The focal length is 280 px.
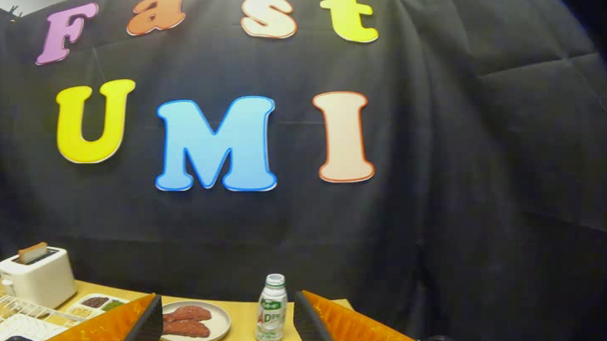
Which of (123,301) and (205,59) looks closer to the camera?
(123,301)

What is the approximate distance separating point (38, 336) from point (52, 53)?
1.109 m

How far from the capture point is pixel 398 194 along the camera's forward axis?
816 millimetres

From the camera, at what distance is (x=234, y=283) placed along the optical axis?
2.396ft

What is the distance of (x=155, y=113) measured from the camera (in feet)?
2.352

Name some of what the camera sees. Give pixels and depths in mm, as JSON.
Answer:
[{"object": "white toaster", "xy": [37, 276], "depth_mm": 372}, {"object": "small bottle", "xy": [271, 309], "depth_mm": 474}]

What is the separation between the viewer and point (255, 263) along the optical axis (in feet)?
2.438

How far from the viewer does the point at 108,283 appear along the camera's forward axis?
654mm

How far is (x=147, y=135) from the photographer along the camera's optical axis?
0.710 m

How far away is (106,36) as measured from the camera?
69.0 centimetres

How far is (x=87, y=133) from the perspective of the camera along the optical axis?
670 millimetres

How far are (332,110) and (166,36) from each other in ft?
1.992

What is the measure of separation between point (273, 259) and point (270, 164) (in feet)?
1.032

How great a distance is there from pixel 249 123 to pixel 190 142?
0.180 m

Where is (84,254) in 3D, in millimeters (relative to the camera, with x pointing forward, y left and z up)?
(641, 691, -312)

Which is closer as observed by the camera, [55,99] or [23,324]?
[23,324]

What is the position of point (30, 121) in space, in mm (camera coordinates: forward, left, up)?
(610, 948, 241)

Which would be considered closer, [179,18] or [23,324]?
[23,324]
